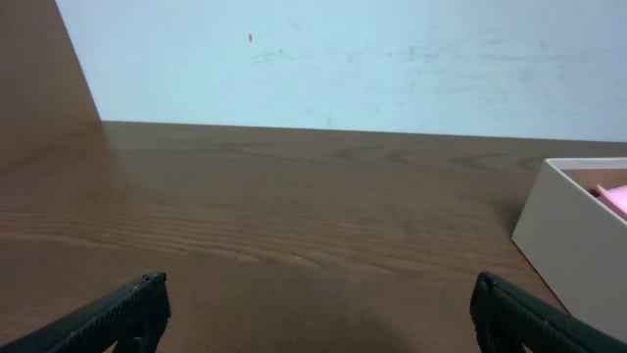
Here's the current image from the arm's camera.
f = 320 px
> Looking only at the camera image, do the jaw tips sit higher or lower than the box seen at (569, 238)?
Lower.
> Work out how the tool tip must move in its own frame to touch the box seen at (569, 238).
Right by 221 mm, then down by 96 mm, then forward by 152 mm.
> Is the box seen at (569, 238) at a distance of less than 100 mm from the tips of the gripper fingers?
No.
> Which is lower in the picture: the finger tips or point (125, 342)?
Point (125, 342).
